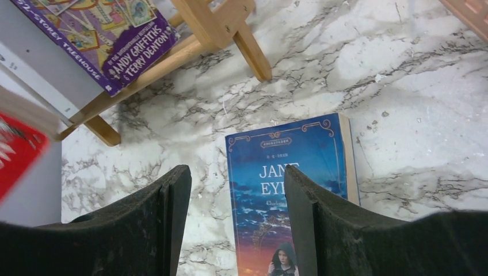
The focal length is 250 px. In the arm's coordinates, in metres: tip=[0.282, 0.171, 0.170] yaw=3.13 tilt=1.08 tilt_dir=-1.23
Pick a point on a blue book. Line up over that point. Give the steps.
Blue book: at (307, 144)
Spot straight below the gripper: (318, 167)
Gap right in the image ≈ 0.000 m
Gap up in the image ≈ 0.024 m
Image right, in the arm's axes = (cos(yaw), sin(yaw)) = (cos(3.13), sin(3.13)) = (-1.000, 0.012)
Image up, in the arm's axes = (-sin(yaw), cos(yaw)) = (-0.012, -1.000)
Move = gap right * image right + gap up * image up = 0.000 * (-1.000, 0.012) + 0.024 * (-0.012, -1.000) = (0.000, -0.024) m
Target = tip + move = (0.282, 0.171) + (0.000, -0.024) = (0.282, 0.147) m
Distance to move = sqrt(0.000^2 + (-0.024)^2) = 0.024 m
Already lined up (within 0.02 m)? 0.024 >= 0.02, so no
